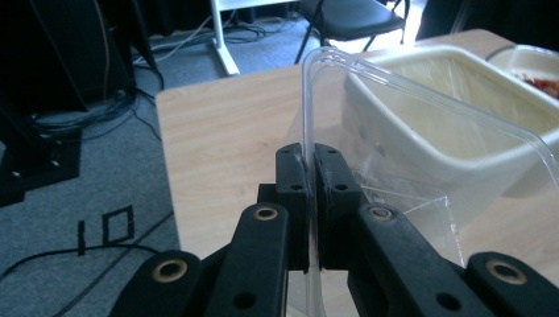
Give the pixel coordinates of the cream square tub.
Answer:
(450, 111)

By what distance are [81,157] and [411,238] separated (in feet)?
4.902

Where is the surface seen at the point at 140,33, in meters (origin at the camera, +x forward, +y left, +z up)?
(1.382, 0.676, 0.608)

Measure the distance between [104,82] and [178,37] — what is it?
2.820 ft

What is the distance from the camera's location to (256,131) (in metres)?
0.446

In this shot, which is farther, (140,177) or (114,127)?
(114,127)

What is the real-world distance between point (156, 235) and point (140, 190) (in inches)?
8.96

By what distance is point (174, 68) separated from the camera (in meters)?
1.787

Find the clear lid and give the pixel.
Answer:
[369, 132]

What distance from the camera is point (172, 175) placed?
0.386 meters

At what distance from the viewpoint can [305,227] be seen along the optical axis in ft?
0.269

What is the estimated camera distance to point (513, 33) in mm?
1374

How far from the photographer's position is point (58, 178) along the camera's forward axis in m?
1.152

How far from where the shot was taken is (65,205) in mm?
1084

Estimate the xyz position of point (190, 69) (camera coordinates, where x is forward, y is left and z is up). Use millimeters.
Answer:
(1778, 554, 557)

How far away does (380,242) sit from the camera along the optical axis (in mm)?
62

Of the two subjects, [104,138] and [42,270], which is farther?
[104,138]

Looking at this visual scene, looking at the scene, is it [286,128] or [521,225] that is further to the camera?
[286,128]

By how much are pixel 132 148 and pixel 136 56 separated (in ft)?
2.826
